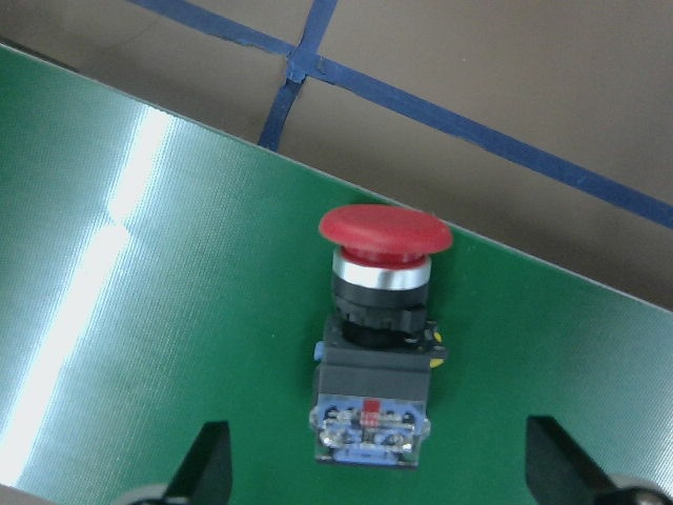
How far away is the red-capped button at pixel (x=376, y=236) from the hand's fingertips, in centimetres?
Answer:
6.4 centimetres
